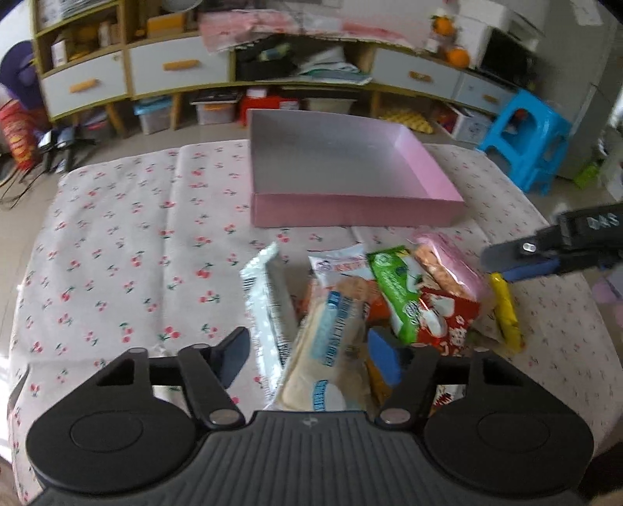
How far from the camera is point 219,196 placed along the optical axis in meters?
0.313

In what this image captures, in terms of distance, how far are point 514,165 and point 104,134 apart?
1838 millimetres

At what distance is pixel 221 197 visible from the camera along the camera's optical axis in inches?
12.29

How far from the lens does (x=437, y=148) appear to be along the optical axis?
18.81 inches

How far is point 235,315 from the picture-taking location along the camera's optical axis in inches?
9.08

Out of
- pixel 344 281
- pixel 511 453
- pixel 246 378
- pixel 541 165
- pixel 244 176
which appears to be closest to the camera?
pixel 511 453

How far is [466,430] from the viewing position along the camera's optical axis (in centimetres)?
5.0

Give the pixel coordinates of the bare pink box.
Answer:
[350, 208]

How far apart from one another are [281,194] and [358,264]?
0.093 metres

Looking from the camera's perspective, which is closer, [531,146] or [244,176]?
[244,176]

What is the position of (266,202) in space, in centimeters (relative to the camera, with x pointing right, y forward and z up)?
(-3.9, 26.2, 5.7)

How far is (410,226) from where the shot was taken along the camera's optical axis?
32.8 centimetres

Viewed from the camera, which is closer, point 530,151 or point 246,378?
point 246,378

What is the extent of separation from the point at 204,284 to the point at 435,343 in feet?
0.628

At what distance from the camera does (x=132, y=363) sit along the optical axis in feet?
0.260

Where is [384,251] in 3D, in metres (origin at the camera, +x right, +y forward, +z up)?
(0.067, 0.252, 0.012)

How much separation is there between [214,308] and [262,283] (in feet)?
0.169

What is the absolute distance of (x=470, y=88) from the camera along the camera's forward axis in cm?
105.2
